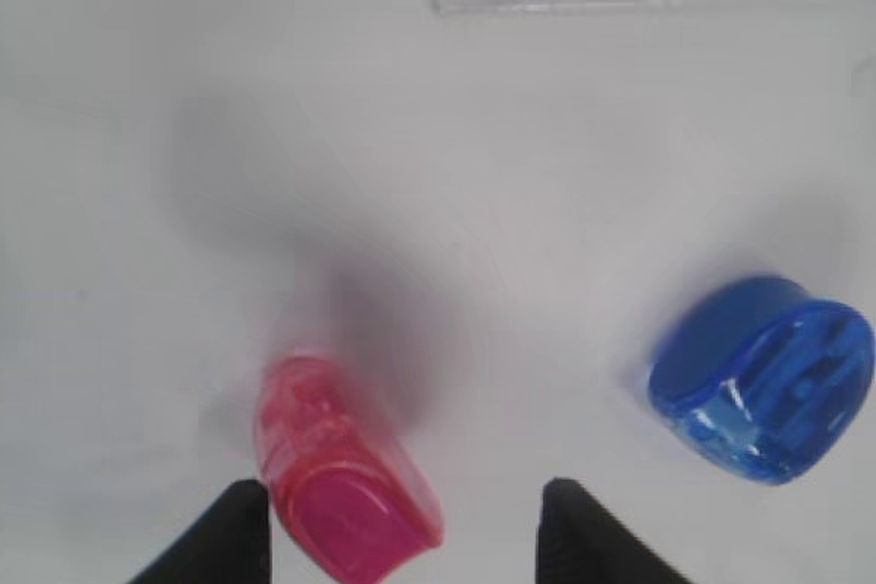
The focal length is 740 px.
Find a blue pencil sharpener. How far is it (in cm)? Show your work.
Position in the image: (764, 380)
Edge pixels: (686, 313), (844, 431)
Apparent size = sqrt((844 - 686)**2 + (431 - 313)**2) = 197 px
Actual size ~ 3.9 cm
Distance from the camera = focal length * actual size / apparent size = 740 * 3.9 / 197 = 14.6 cm
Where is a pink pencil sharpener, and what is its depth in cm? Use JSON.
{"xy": [339, 497], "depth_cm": 11.3}
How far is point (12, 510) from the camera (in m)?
0.14
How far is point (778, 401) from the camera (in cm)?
14.9
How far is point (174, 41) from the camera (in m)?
0.12
